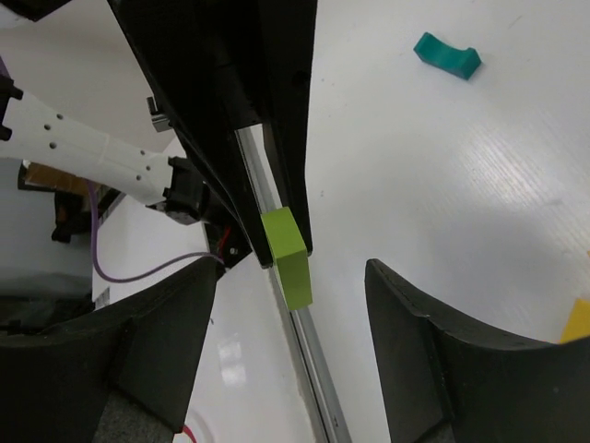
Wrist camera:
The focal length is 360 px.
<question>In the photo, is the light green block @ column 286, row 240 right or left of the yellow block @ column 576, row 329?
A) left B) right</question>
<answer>A</answer>
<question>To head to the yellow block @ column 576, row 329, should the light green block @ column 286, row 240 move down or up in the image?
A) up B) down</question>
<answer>B</answer>
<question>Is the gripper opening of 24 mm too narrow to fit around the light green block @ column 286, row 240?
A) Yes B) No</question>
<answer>B</answer>
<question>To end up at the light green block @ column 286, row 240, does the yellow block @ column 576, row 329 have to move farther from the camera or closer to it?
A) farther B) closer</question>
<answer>B</answer>
